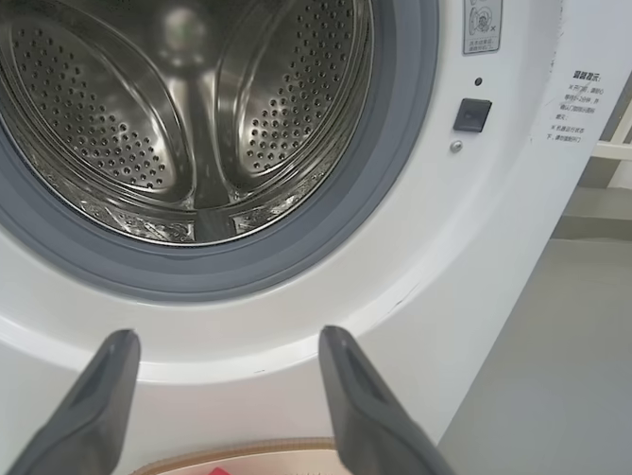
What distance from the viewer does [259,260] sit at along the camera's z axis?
0.390 metres

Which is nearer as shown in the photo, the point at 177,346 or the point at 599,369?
the point at 177,346

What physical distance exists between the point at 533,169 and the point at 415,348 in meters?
0.180

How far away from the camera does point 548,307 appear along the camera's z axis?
44.70 inches

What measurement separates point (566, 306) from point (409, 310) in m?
0.886

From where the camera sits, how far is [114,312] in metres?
0.377

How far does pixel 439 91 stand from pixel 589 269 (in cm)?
119.6

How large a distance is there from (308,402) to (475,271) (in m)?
0.198

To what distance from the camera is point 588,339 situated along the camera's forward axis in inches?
40.94

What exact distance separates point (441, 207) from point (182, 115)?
42.0 centimetres

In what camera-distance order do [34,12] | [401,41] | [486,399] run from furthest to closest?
[486,399]
[34,12]
[401,41]

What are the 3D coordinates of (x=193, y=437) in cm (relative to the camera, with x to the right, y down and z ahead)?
(-12.4, 20.7, 44.2)

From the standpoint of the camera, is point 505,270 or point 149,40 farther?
point 149,40

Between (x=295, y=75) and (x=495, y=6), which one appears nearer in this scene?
(x=495, y=6)

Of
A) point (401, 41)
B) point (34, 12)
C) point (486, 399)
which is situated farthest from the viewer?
point (486, 399)

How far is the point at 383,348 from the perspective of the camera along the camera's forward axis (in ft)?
1.443

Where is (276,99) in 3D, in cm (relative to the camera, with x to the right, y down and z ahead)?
(-5.6, -18.8, 66.7)

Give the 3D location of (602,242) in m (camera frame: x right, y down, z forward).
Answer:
(0.848, 0.025, 1.541)

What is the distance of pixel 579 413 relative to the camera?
0.829 m

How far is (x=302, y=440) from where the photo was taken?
18.69 inches

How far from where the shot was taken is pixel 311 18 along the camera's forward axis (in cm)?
61.9

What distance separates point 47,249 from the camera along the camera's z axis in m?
0.336

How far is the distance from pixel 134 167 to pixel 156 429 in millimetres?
417
